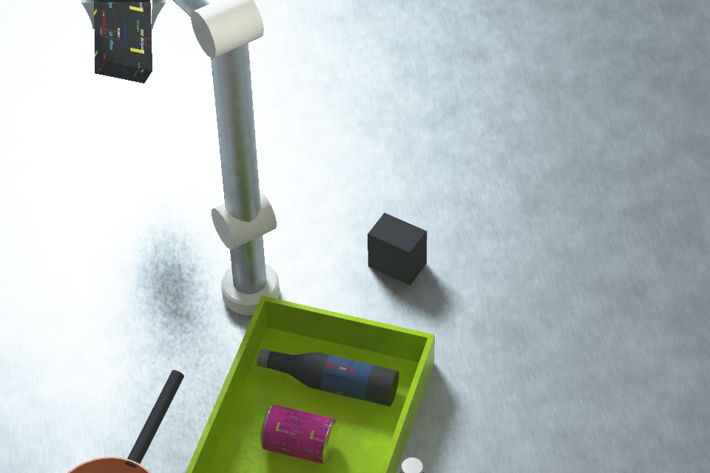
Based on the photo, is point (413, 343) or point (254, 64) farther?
point (254, 64)

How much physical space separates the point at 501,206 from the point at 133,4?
73.8 cm

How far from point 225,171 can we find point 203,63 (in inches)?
26.93

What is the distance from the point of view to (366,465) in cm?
323.7

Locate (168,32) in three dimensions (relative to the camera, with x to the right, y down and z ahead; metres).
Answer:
(-0.361, -0.393, 3.905)

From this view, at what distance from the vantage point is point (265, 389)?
10.956 ft

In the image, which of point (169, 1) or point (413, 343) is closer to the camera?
point (413, 343)

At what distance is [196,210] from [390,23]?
59.2cm

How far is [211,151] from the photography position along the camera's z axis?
3698 mm

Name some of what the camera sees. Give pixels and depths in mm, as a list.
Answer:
- box (397, 248): 3426 mm

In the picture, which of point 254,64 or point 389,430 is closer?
point 389,430

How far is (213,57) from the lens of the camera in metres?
2.978

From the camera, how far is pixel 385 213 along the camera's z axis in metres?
3.474

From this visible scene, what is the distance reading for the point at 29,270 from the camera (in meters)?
3.521

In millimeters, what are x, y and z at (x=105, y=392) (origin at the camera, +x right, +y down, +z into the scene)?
(-413, 259, 3346)

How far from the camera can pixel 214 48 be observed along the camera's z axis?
2955mm

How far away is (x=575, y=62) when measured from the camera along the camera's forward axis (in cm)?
382.9

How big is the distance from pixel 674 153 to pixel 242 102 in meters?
0.956
